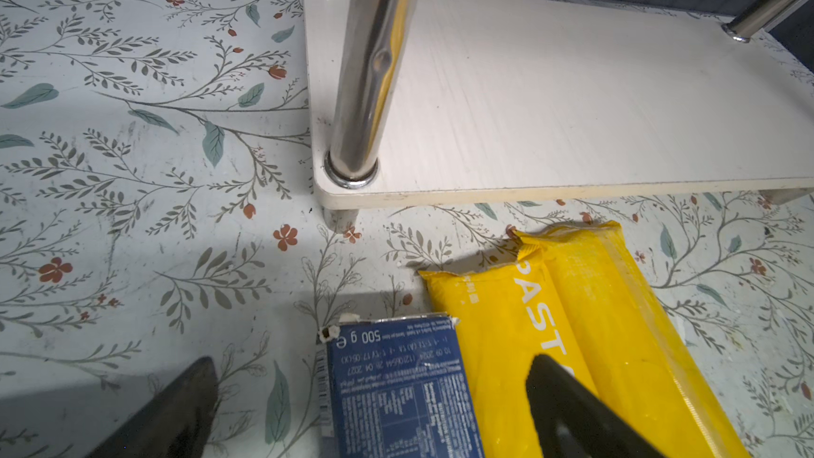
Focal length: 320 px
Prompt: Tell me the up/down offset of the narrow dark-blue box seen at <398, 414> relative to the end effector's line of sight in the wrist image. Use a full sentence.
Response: Measured in the wrist cam image, the narrow dark-blue box seen at <398, 414>'s vertical distance from the end effector's aim line is 0.067 m down.

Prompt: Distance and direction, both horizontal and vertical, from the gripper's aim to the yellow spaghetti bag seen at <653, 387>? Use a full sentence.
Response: Lining up the fingers on the yellow spaghetti bag seen at <653, 387> means moving them 0.163 m right and 0.089 m down.

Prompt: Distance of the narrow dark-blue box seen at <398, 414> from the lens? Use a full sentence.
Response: Seen from the camera, the narrow dark-blue box seen at <398, 414> lies at a depth of 0.149 m.

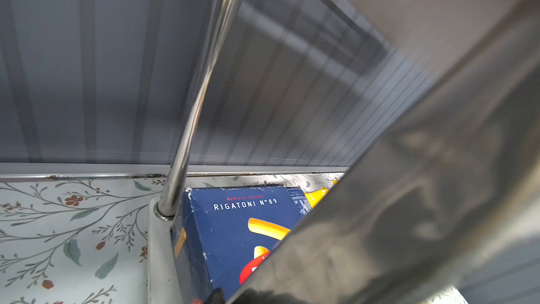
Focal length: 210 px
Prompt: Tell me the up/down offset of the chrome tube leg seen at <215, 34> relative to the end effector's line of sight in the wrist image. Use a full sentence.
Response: Measured in the wrist cam image, the chrome tube leg seen at <215, 34>'s vertical distance from the end effector's aim line is 0.108 m up.

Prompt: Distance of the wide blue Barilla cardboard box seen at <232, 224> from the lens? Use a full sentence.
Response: Seen from the camera, the wide blue Barilla cardboard box seen at <232, 224> lies at a depth of 0.211 m.

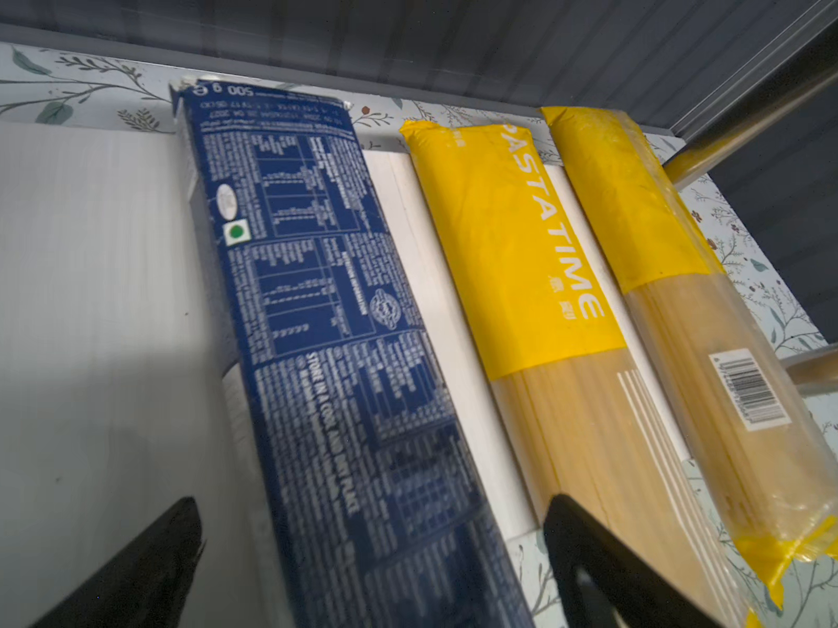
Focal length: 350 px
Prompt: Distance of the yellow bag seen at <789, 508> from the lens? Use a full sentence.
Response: Seen from the camera, the yellow bag seen at <789, 508> lies at a depth of 0.165 m.

